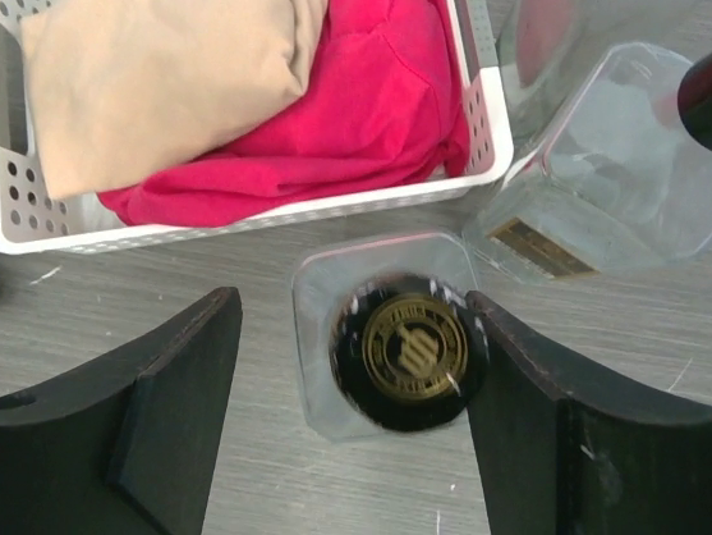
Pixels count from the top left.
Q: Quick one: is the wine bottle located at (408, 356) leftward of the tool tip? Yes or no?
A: no
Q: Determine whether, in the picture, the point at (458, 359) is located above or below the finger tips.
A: below
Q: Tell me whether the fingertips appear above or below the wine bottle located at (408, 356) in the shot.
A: above
